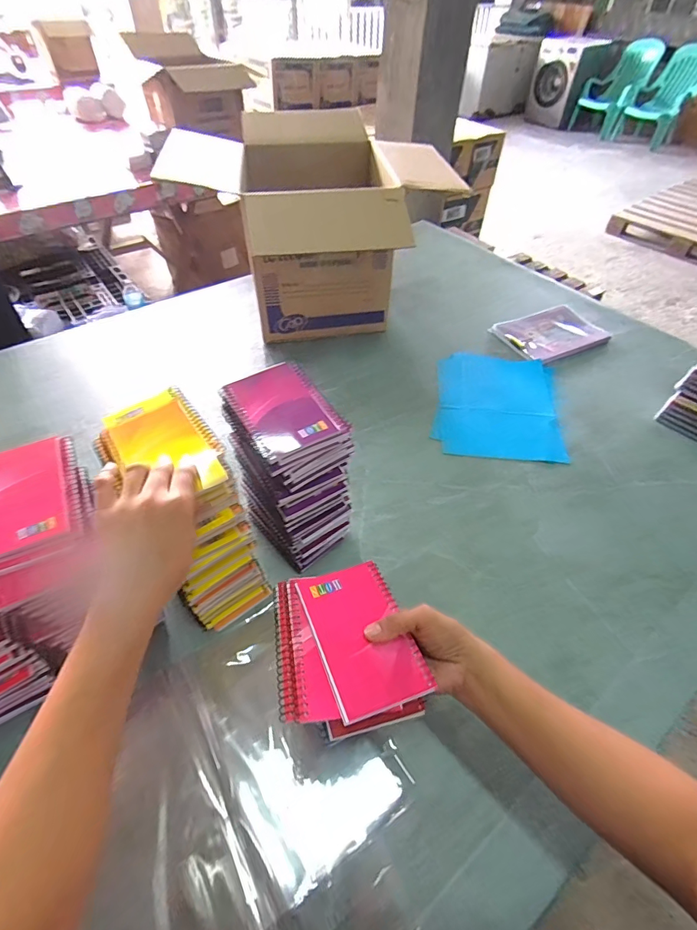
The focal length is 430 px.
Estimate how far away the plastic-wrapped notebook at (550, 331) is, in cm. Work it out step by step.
Endpoints: (490, 328), (611, 336)
Real size ≈ 26.5 cm
Size in pixels = √((611 − 490)² + (336 − 328)²) = 121 px
Depth = focal length × real size ÷ size in pixels = 430 × 26.5 ÷ 121 = 94.2 cm
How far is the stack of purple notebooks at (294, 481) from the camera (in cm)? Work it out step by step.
Endpoints: (269, 368), (318, 559)
Real size ≈ 24.9 cm
Size in pixels = √((318 − 269)² + (559 − 368)²) = 197 px
Depth = focal length × real size ÷ size in pixels = 430 × 24.9 ÷ 197 = 54.4 cm
